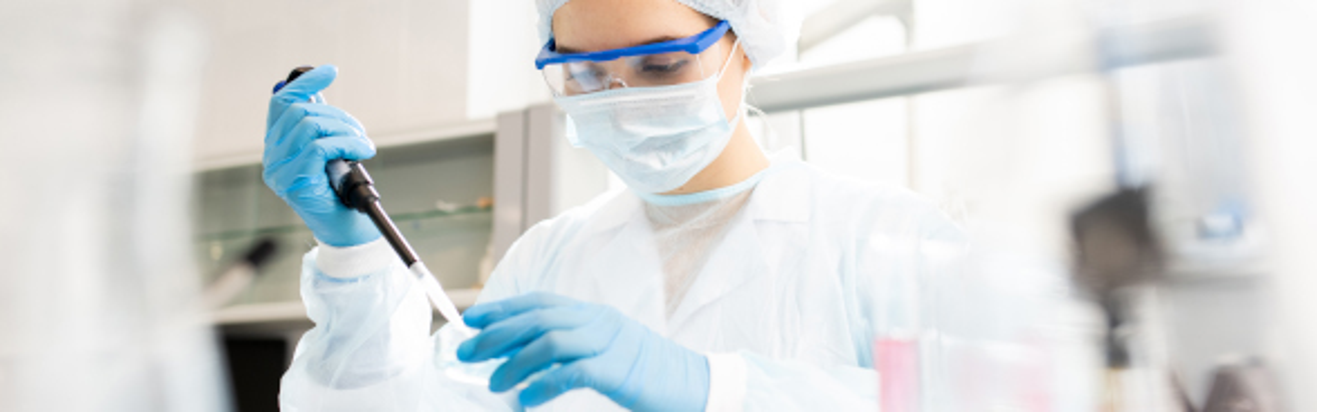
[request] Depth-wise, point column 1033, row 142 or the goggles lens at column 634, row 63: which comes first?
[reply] point column 1033, row 142
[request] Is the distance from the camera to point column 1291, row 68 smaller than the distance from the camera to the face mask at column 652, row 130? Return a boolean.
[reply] true
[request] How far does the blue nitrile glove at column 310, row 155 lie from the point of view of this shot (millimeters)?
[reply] approximately 794 millimeters
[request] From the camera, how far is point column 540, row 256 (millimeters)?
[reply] approximately 978 millimeters
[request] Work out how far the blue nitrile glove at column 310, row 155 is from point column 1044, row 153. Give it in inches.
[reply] approximately 20.2 inches
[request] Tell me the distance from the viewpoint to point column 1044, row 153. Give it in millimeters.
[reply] approximately 499 millimeters
